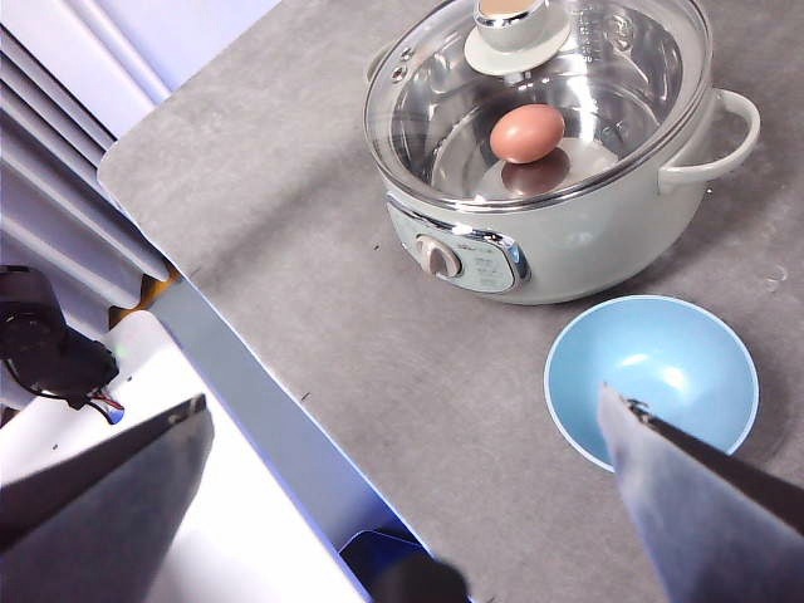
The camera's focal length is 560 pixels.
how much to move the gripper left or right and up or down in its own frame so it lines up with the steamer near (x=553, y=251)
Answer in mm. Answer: Shift 92 mm to the right and 31 mm down.
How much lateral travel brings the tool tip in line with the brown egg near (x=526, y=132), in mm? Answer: Probably 87 mm to the right.
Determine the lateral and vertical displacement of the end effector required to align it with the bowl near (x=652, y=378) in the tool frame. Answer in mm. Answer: To center the bowl near (x=652, y=378) on the tool axis, the gripper moves 163 mm to the right and 116 mm down.
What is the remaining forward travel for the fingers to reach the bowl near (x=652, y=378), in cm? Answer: Something like 22.3 cm.
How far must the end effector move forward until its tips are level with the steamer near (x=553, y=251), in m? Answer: 0.237 m along the approach axis.
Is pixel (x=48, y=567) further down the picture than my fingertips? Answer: Yes.
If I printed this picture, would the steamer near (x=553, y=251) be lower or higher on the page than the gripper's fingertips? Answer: The steamer near (x=553, y=251) is higher in the picture.
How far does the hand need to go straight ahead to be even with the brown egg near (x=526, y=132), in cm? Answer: It's 32.5 cm.
